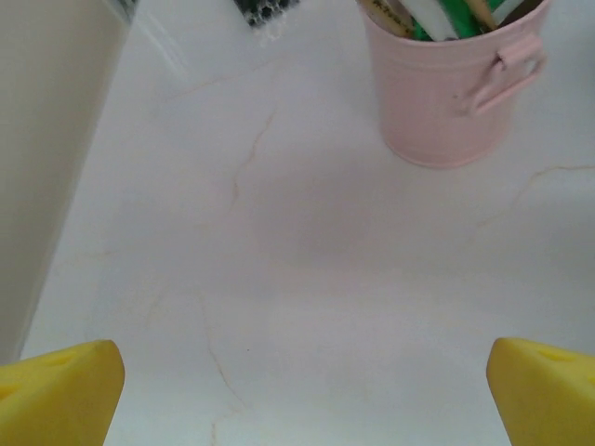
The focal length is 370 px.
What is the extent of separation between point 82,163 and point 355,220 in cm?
29.6

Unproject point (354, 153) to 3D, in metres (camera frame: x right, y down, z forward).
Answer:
(0.044, -0.054, 0.285)

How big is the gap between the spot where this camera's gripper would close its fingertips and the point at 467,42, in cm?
15.1

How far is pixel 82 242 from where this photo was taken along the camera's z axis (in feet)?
1.099

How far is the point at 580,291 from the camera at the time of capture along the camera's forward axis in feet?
0.684

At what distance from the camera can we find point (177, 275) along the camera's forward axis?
0.292 m

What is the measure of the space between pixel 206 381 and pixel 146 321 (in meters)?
0.072

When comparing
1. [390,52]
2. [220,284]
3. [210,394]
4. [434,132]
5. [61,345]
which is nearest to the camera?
[390,52]

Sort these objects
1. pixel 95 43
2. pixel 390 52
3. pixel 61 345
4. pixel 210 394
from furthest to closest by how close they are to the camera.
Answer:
pixel 95 43
pixel 61 345
pixel 210 394
pixel 390 52

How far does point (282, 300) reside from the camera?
0.849 ft

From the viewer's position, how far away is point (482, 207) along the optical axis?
0.241 metres

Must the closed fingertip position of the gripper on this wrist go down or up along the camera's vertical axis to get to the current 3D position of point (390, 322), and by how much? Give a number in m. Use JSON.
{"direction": "down", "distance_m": 0.029}

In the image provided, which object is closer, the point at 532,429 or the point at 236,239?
the point at 532,429

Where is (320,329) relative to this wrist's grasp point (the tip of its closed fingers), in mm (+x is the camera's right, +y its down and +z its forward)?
(13, 36, 150)

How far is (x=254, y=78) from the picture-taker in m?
0.346

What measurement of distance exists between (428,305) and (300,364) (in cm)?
9.1

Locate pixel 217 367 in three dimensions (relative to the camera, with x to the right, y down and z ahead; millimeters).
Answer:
(-57, 101, 255)

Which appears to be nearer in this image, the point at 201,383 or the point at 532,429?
the point at 532,429

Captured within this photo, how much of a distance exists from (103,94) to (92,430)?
420mm

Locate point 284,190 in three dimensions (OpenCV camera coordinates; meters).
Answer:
(-0.011, -0.026, 0.291)

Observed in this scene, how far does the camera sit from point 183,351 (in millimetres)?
266

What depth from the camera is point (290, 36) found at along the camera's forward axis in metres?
0.353

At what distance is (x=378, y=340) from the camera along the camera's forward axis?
230 mm

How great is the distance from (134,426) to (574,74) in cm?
39.9

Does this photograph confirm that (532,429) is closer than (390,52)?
Yes

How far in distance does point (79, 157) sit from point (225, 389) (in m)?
0.298

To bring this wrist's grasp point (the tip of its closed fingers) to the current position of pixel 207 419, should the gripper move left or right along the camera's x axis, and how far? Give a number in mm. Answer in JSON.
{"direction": "left", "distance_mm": 62}
